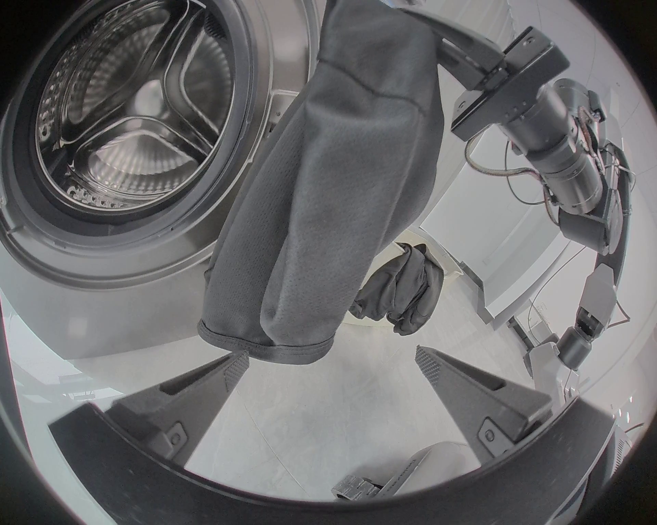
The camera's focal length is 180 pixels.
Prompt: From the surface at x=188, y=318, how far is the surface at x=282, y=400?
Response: Around 28.6 cm.

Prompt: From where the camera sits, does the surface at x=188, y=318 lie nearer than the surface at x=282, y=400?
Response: Yes.

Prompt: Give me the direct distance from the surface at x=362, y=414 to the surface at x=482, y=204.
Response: Around 239.4 cm.

